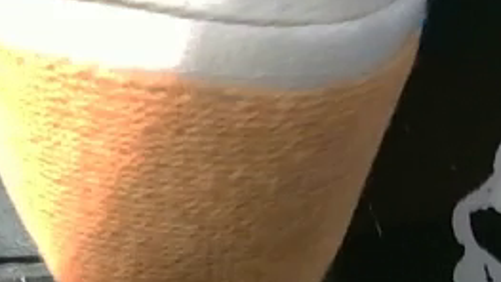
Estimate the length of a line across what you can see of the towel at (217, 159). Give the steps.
Actual span ≈ 4.9 cm
Opposite edges: (21, 216), (391, 110)
Apparent span = √((391 - 21)² + (216 - 110)²) = 385 px
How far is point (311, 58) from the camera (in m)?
0.079
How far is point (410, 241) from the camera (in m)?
0.129
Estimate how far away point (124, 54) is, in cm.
7.7
